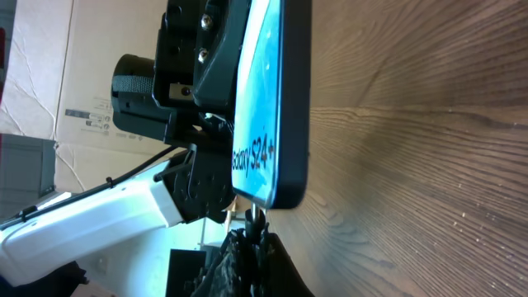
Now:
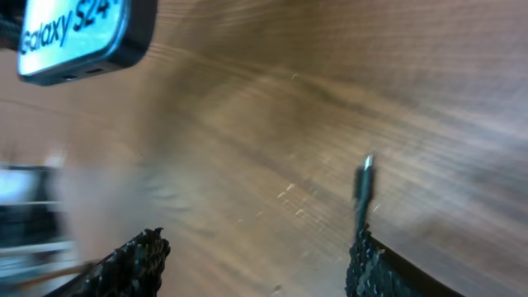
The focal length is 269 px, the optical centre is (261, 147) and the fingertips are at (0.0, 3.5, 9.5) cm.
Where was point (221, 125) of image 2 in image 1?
[392, 166]
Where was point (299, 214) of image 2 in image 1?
[477, 243]
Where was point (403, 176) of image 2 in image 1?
out of view
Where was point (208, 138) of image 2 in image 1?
[381, 178]
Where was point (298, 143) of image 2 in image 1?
[465, 172]
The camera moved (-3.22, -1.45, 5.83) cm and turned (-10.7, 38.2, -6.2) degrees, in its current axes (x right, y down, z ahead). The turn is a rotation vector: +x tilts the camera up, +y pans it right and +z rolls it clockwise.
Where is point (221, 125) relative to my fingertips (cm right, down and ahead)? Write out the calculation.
Match in image 1: (392, 166)
Lens distortion: small, but there's too little parallax to triangulate reliably
Estimated depth: about 26.4 cm
Right of the camera = (x - centre x) * depth / focal length = (221 - 261) * 26.4 / 269 = -3.9 cm
Down from the camera = (y - centre y) * depth / focal length = (125 - 147) * 26.4 / 269 = -2.2 cm
Offset = (right, down, depth) - fingertips = (-3.9, -2.2, 26.4) - (0.0, 3.5, 9.5) = (-3.9, -5.7, 16.9) cm
Between the fingers? no
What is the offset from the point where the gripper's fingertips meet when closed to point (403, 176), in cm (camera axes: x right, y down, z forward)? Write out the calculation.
Match in image 1: out of view, so can't triangulate
Estimated depth: about 15.4 cm
Right of the camera = (x - centre x) * depth / focal length = (403 - 261) * 15.4 / 269 = 8.1 cm
Down from the camera = (y - centre y) * depth / focal length = (176 - 147) * 15.4 / 269 = 1.7 cm
Offset = (right, down, depth) - fingertips = (8.1, 1.7, 15.4) - (0.0, 3.5, 9.5) = (8.1, -1.8, 5.9) cm
Between the fingers? no
